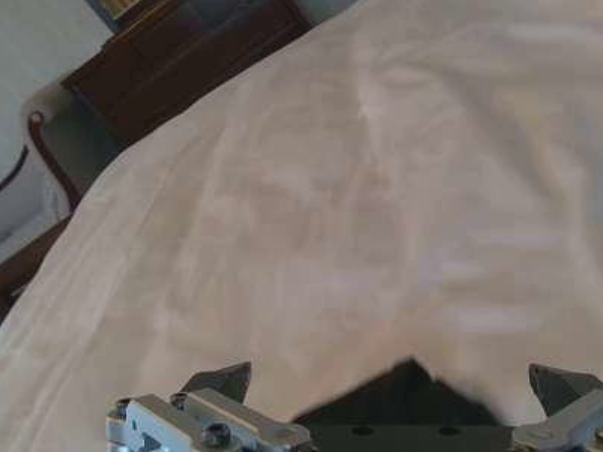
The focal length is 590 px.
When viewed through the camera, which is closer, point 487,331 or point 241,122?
point 487,331

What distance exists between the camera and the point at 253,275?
0.563m

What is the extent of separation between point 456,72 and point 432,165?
15.9 centimetres

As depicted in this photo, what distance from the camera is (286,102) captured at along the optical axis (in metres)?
0.969

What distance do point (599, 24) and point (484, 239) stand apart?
297 mm

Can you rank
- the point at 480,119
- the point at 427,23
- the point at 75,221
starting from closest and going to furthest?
the point at 480,119 < the point at 427,23 < the point at 75,221

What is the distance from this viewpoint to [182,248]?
0.746 metres

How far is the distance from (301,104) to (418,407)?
25.91 inches

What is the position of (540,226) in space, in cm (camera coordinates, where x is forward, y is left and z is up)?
(36.8, -15.5, 0.0)

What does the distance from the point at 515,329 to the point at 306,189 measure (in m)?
0.353

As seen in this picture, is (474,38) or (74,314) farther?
(74,314)

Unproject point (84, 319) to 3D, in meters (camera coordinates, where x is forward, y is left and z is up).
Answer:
(0.761, 0.267, -0.117)

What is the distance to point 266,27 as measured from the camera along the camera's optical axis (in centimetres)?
284.0

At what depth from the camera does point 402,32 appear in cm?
83.1

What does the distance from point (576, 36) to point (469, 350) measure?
36.9cm

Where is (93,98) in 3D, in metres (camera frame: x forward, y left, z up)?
(2.992, 0.999, 0.620)

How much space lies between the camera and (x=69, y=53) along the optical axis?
3.327 metres

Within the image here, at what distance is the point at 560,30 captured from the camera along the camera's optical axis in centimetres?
57.1

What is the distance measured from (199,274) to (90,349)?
141 millimetres

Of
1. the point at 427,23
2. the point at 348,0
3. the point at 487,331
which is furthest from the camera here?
the point at 348,0

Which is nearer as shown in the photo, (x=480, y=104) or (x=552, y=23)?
(x=480, y=104)

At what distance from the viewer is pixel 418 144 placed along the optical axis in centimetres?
54.4

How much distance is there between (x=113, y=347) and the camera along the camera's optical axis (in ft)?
2.070
